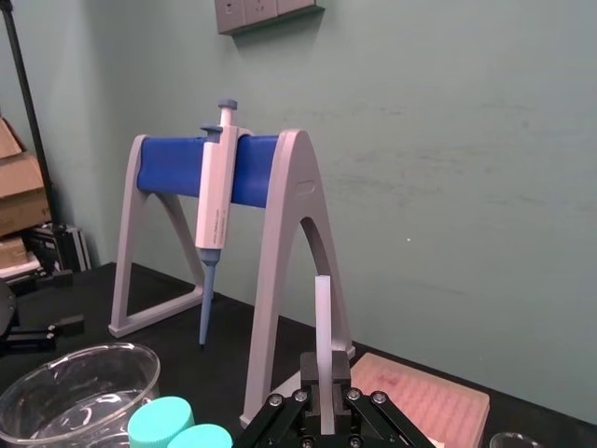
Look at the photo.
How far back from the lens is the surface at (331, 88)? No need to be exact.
In camera coordinates, the surface at (331, 88) has a depth of 712 millimetres.

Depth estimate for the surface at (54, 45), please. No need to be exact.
In this image, the depth of the surface at (54, 45) is roughly 1336 millimetres.

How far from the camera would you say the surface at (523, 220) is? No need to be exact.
Along the camera's viewing axis, the surface at (523, 220) is 572 millimetres out.

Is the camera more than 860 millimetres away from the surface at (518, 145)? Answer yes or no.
No.

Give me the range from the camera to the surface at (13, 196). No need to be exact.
The depth at the surface at (13, 196) is 1466 millimetres.

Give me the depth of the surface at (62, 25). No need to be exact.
The surface at (62, 25) sits 1270 millimetres from the camera.

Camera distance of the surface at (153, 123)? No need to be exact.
In camera coordinates, the surface at (153, 123) has a depth of 1089 millimetres.

